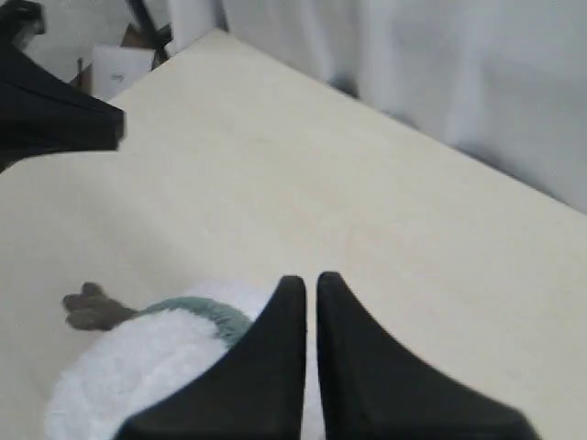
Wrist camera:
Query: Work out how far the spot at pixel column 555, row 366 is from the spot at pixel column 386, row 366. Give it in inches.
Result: Roughly 15.0 in
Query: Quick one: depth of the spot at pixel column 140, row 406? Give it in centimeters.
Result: Roughly 22.6 cm
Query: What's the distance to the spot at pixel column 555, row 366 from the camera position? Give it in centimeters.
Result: Roughly 37.7 cm
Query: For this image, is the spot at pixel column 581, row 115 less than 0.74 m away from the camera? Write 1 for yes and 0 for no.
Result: 1
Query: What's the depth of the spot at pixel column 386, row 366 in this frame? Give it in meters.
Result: Roughly 0.071 m
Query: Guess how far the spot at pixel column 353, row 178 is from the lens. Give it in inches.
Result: Roughly 20.0 in
